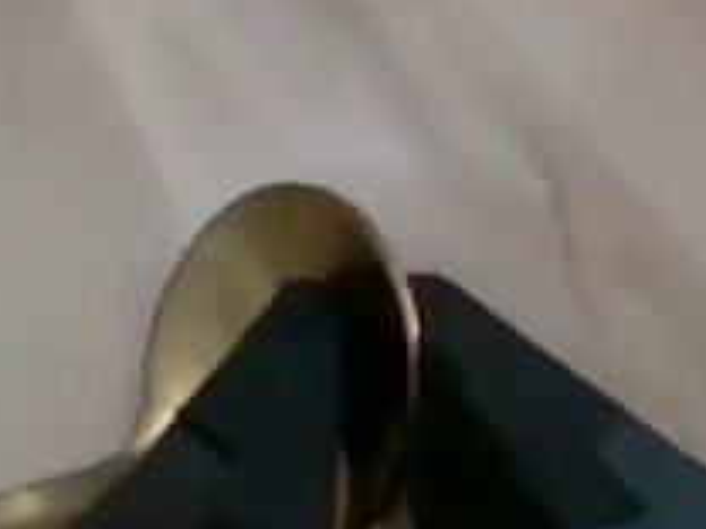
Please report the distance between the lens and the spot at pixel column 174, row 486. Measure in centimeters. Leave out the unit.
6.6
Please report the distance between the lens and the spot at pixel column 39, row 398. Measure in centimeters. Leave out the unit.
12.5
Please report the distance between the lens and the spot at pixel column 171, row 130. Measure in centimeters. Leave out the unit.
12.9
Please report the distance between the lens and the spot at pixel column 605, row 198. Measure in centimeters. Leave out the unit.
10.9
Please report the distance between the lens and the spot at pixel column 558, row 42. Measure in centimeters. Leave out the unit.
11.5
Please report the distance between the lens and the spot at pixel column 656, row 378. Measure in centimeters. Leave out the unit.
10.4
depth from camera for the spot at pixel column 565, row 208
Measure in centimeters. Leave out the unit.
11.0
